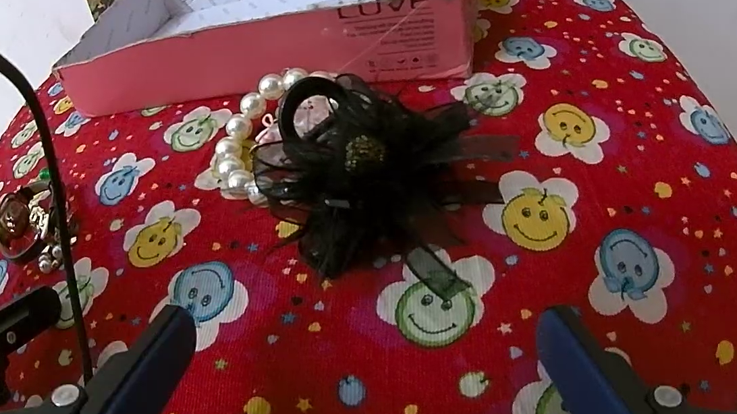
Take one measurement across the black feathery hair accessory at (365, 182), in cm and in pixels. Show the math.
Actual size ≈ 8.3 cm
Edges: (253, 154), (459, 206)
Size in the image = √((459 - 253)² + (206 - 154)²) = 212 px
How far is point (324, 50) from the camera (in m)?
0.204
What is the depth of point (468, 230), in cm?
15.4
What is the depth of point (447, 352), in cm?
12.2
